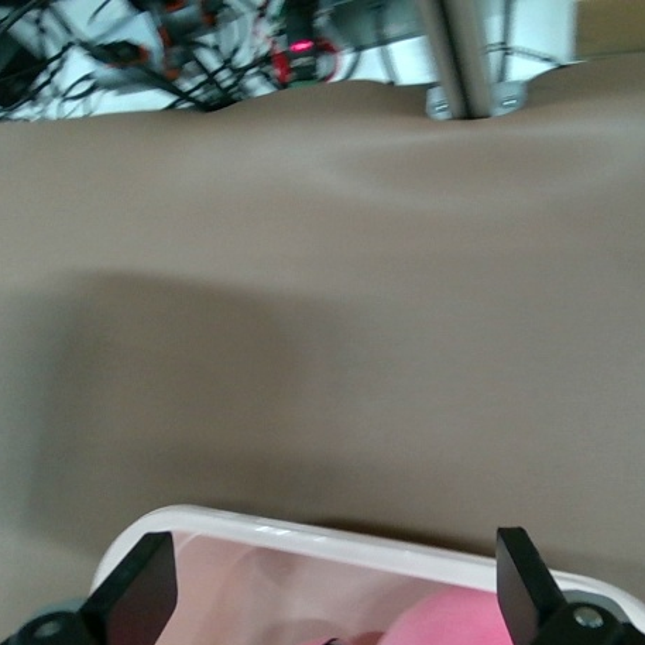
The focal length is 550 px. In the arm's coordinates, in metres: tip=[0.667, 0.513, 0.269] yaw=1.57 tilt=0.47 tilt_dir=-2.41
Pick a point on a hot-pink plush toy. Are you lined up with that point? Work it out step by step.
Hot-pink plush toy: pixel (452, 634)
Where the gripper would land: (472, 495)
Gap right in the image ≈ -0.001 m
Gap up in the image ≈ -0.072 m
Image right, in the arm's axes = (cos(yaw), sin(yaw)) = (cos(1.57), sin(1.57)) = (0.001, 1.000)
Image up, in the arm's axes = (-sin(yaw), cos(yaw)) = (-1.000, 0.001)
Move = gap right × image right + gap up × image up = -0.001 × (0.001, 1.000) + (-0.072) × (-1.000, 0.001) = (0.072, -0.001) m
New position = tip + move = (0.667, 0.513) + (0.072, -0.001) = (0.739, 0.512) m
Distance to move = √(0.072² + (-0.001)²) = 0.072 m
Lined up (within 0.02 m)? 0.072 ≥ 0.02, so no
